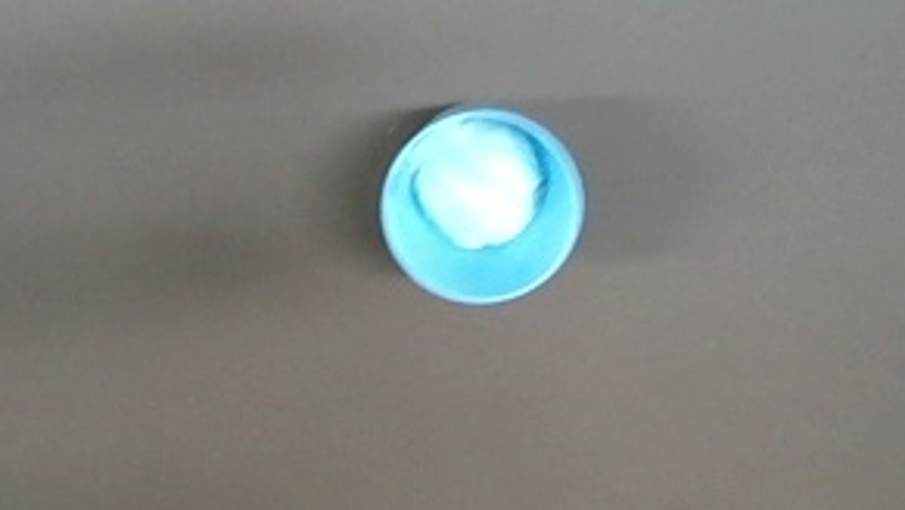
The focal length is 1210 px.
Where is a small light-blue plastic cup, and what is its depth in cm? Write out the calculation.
Location: (496, 272)
Endpoints: (412, 278), (552, 137)
Apparent size = sqrt((552 - 412)^2 + (278 - 137)^2) = 199 px
True size ≈ 8.5 cm
Depth = focal length * true size / apparent size = 1210 * 8.5 / 199 = 51.7 cm
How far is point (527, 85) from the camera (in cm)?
54.0
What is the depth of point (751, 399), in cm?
56.0
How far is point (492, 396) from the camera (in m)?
0.57
